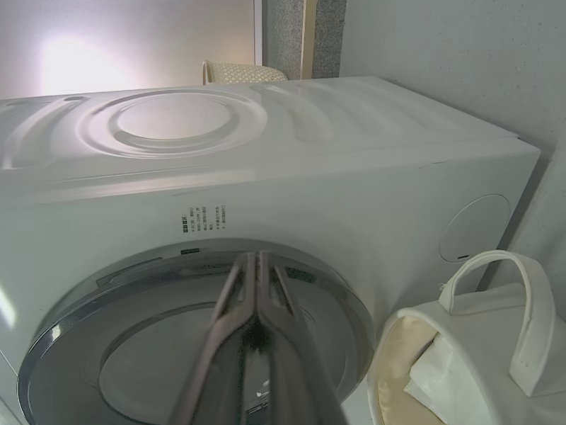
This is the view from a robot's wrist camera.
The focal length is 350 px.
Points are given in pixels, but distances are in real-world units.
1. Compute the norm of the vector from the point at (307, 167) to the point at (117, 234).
21.6 cm
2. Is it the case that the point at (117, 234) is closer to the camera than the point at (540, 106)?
yes
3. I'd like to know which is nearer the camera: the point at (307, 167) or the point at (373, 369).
the point at (307, 167)
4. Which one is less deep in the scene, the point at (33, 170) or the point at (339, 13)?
the point at (33, 170)
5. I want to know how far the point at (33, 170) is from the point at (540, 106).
64.4 cm
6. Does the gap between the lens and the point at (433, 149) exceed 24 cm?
yes
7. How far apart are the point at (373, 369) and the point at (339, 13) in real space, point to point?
85.9 cm
